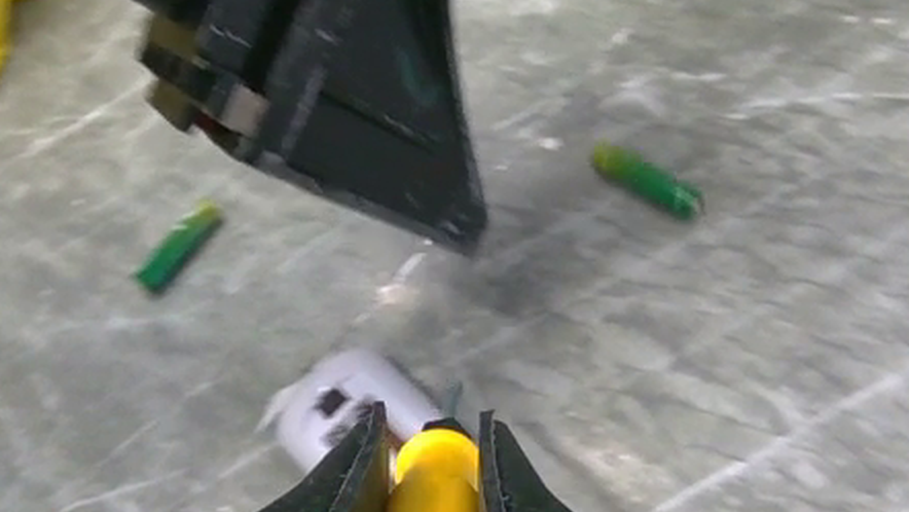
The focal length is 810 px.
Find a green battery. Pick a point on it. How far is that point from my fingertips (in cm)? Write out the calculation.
Where the fingertips would meet: pixel (432, 439), depth ≈ 14.9 cm
Green battery: pixel (622, 167), depth ≈ 29.4 cm
Ahead = object depth - fingertip depth = 29.4 - 14.9 = 14.5 cm
Right of the fingertips ≈ 6.4 cm
Down from the fingertips ≈ -8.1 cm
Total distance = √(ahead² + right² + down²) = √(14.5² + 6.4² + (-8.1)²) = 17.8 cm
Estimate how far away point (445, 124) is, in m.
0.220
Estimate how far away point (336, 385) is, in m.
0.267
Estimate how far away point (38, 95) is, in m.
0.391
